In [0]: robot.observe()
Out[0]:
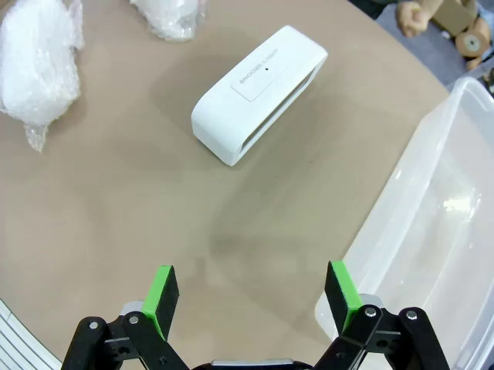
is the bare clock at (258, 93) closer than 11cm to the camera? No
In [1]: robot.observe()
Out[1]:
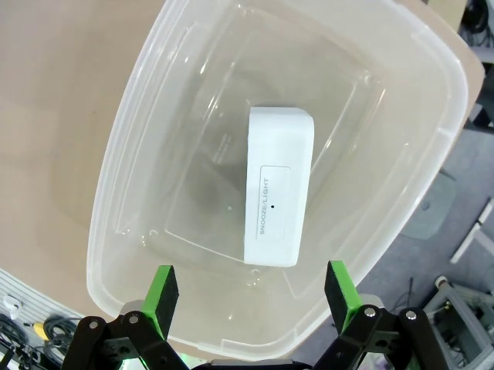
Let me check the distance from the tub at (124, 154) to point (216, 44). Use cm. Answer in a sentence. That's roughly 13.1cm.
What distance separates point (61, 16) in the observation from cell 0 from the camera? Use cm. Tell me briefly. About 20.4cm from the camera.
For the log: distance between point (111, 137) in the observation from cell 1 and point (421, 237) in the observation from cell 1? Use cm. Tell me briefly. About 108.2cm.
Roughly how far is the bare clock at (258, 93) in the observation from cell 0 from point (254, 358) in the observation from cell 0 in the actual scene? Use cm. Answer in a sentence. I get 24.7cm.
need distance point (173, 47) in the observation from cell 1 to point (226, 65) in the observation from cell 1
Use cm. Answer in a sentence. I get 8.5cm.
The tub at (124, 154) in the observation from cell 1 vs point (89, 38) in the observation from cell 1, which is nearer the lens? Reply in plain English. The tub at (124, 154) in the observation from cell 1, I think.
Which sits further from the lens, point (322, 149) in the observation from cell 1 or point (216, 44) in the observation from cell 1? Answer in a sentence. The more distant is point (322, 149) in the observation from cell 1.
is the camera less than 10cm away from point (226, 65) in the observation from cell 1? No
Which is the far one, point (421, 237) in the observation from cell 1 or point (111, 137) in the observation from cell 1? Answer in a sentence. Point (421, 237) in the observation from cell 1 is more distant.
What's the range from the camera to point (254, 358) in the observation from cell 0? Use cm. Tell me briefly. Approximately 24.7cm.
